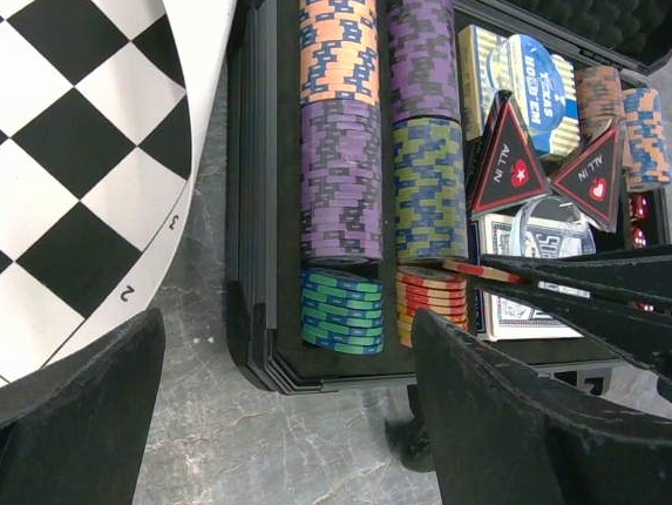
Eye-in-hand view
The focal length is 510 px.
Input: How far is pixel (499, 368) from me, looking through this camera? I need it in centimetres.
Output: 10.0 cm.
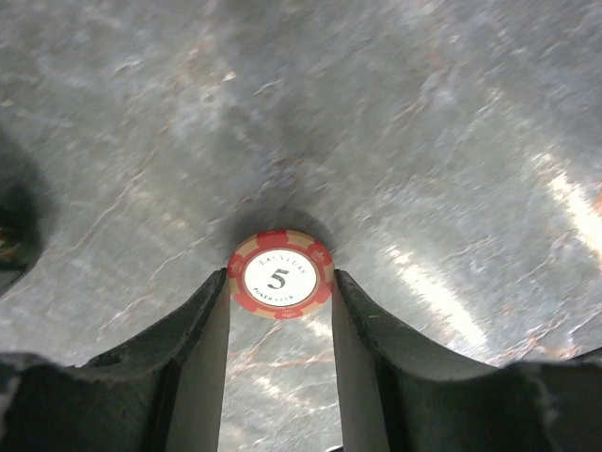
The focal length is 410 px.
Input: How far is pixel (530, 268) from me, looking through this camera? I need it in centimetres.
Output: 15.8 cm.
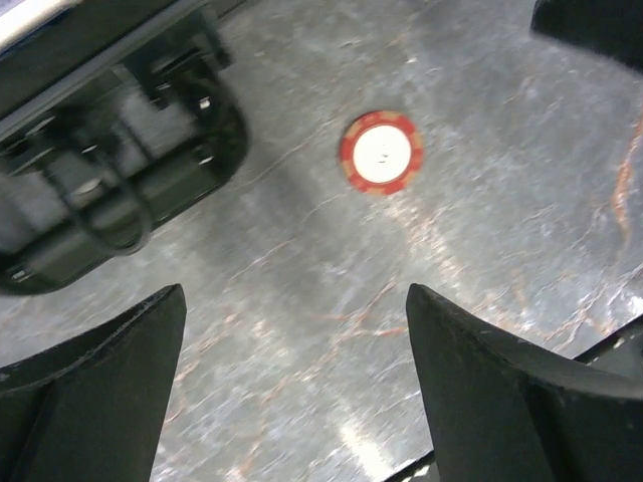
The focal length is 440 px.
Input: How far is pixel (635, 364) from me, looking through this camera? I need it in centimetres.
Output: 26.4 cm.
